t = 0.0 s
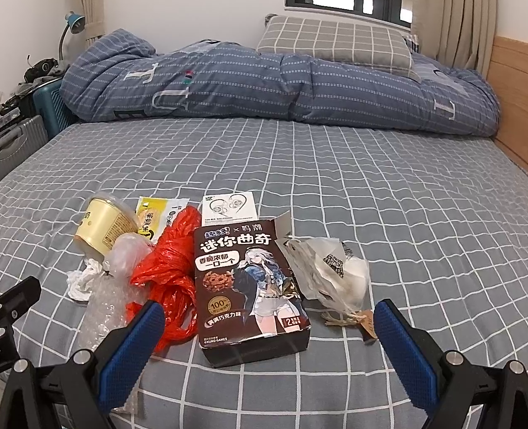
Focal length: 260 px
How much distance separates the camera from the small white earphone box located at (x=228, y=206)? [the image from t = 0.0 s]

33.8 cm

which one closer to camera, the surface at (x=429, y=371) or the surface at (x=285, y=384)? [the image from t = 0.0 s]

the surface at (x=429, y=371)

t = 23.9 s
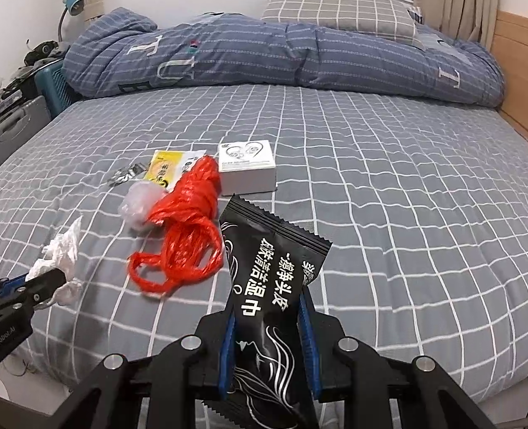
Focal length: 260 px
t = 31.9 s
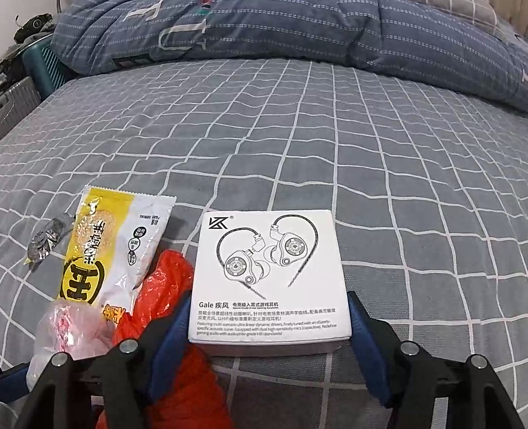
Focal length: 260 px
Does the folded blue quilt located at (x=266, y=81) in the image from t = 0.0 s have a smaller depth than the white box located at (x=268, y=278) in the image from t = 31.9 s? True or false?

false

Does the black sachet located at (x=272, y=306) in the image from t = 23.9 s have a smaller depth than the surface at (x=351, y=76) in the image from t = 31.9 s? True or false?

true

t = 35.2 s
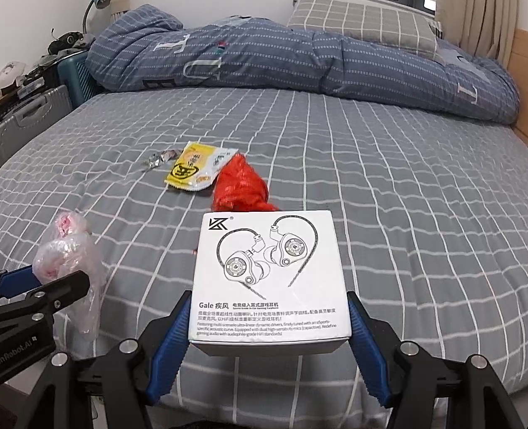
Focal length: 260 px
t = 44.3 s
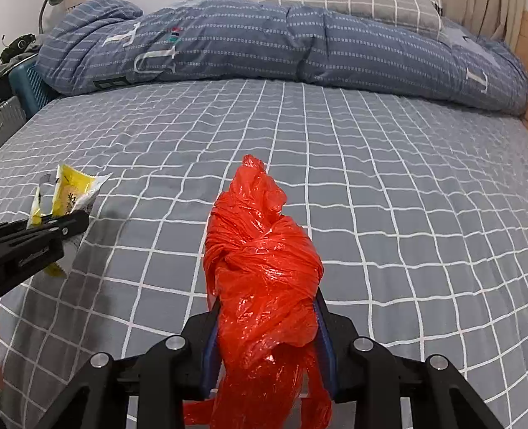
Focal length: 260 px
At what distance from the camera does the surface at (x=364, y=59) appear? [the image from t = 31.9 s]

47.8 cm

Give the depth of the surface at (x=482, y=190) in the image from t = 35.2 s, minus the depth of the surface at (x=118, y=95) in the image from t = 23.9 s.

-48.4 cm

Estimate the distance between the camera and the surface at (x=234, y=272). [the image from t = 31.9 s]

11.4 cm

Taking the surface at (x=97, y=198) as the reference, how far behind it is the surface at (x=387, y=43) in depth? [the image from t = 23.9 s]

32.3 cm

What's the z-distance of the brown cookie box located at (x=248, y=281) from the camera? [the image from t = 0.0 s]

22.6 cm

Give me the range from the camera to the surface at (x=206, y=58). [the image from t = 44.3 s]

58.0 cm

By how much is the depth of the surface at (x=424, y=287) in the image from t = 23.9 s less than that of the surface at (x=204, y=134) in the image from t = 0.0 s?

47.5 cm

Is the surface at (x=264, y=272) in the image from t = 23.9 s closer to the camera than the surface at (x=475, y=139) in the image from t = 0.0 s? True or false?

true

